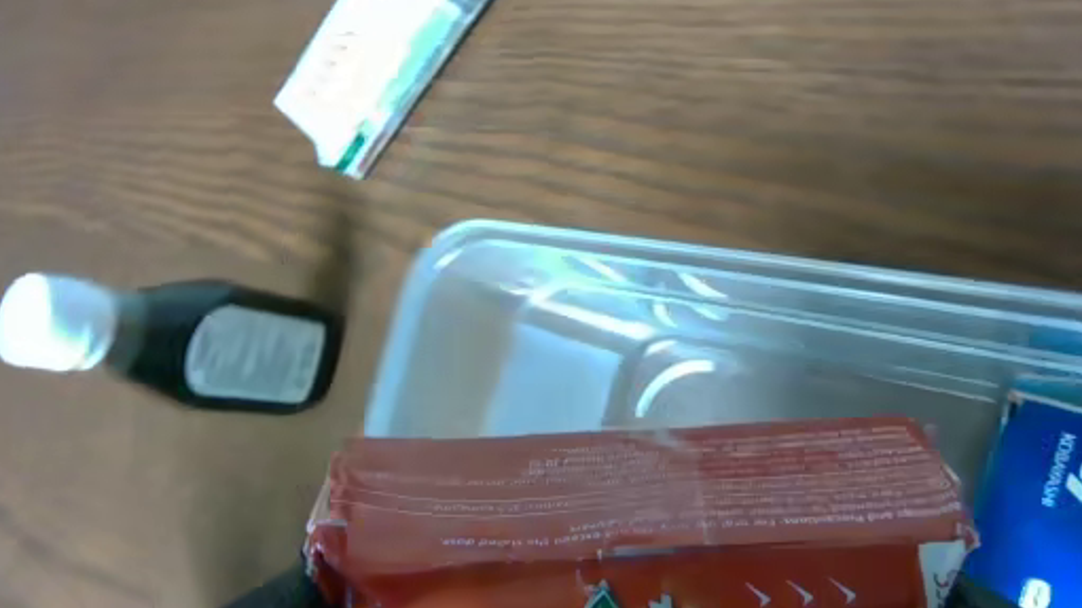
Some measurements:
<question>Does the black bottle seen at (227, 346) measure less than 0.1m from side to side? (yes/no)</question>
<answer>Yes</answer>
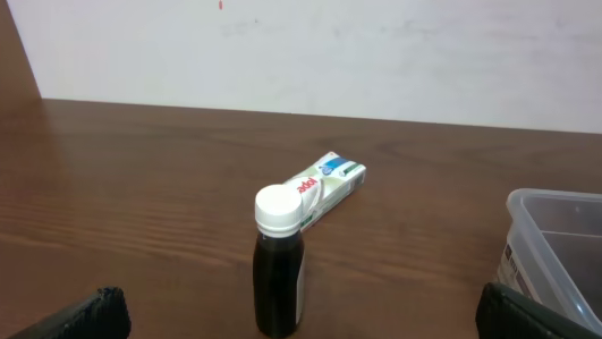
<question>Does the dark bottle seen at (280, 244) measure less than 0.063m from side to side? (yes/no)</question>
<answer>Yes</answer>
